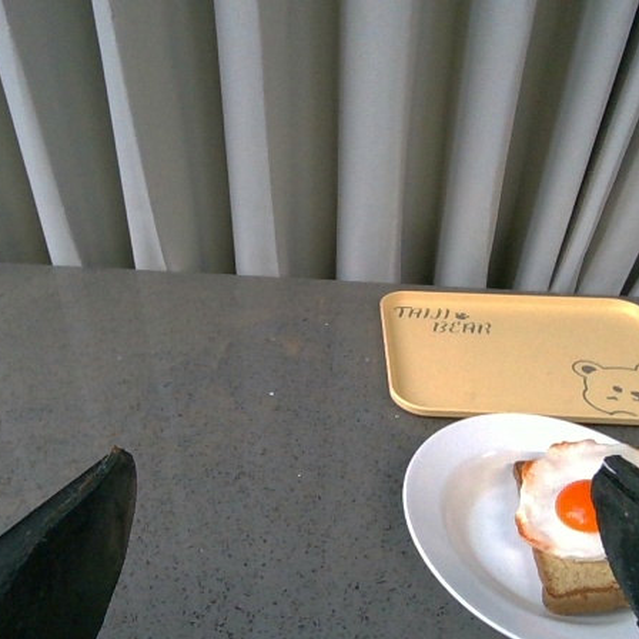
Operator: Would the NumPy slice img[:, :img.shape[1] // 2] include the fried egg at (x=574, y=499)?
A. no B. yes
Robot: A. no
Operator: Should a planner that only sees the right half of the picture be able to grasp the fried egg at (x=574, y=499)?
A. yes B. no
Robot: A. yes
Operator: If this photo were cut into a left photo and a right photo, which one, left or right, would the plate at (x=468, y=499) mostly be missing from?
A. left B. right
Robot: A. left
